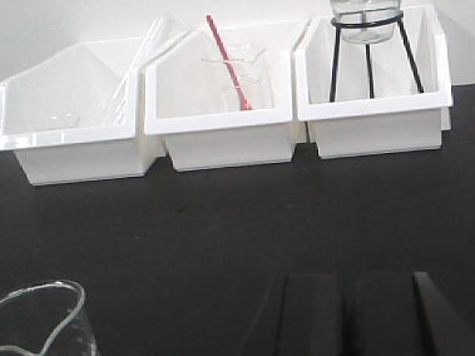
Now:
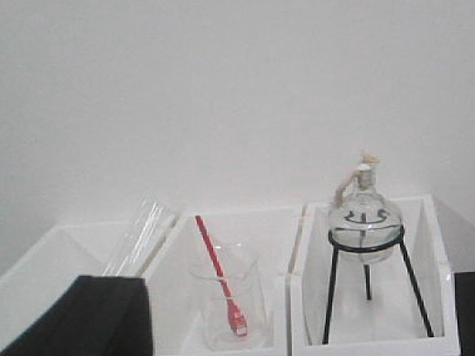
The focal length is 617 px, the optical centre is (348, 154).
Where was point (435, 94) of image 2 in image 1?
out of view
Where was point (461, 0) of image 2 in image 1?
out of view
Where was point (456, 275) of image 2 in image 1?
[456, 84]
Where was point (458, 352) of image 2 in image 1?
[450, 104]
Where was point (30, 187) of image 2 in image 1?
[51, 4]
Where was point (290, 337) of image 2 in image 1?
[295, 100]
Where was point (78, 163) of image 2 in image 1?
out of view
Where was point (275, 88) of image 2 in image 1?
out of view
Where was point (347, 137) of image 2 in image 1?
out of view
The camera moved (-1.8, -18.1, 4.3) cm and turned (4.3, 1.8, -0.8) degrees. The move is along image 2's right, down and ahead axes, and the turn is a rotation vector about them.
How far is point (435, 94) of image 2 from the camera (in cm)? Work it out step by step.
Match in image 1: out of view, so can't triangulate
Depth: about 72.2 cm
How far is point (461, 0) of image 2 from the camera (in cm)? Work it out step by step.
Match in image 1: out of view, so can't triangulate
Depth: about 68.7 cm
